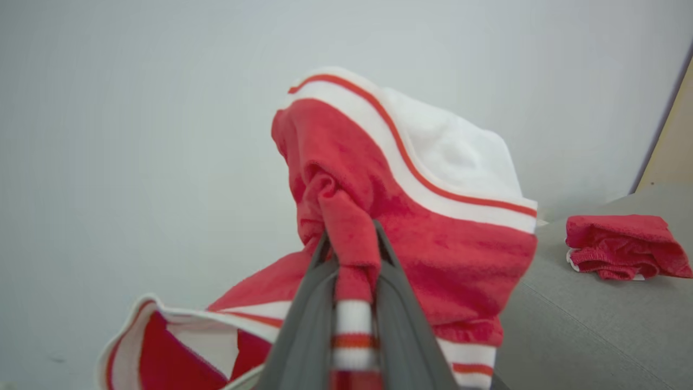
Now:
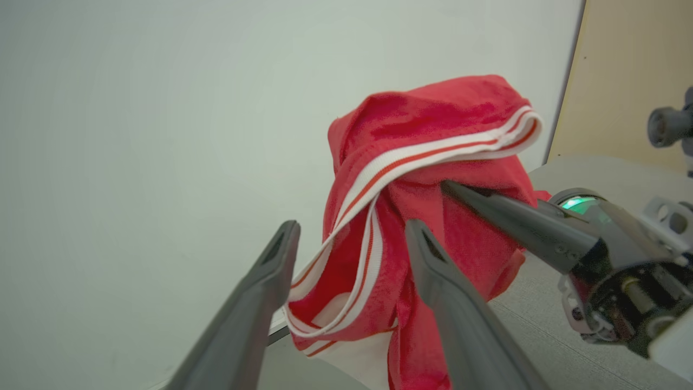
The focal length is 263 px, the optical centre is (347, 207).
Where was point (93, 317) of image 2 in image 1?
[179, 273]
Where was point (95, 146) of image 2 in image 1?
[209, 115]
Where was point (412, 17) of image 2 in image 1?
[520, 13]
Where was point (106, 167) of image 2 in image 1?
[215, 136]
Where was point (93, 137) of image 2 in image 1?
[208, 106]
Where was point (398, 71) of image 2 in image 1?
[496, 69]
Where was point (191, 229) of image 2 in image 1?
[275, 205]
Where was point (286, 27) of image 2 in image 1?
[394, 16]
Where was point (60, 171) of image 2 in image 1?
[177, 134]
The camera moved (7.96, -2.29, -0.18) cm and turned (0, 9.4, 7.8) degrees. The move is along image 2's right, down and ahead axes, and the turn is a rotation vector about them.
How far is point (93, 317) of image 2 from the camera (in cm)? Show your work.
Match in image 1: (179, 273)
Lens distortion: too large to triangulate
Estimated depth ≈ 50.1 cm
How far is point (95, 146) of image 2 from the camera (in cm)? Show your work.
Match in image 1: (209, 115)
Lens distortion: too large to triangulate
Estimated depth ≈ 42.1 cm
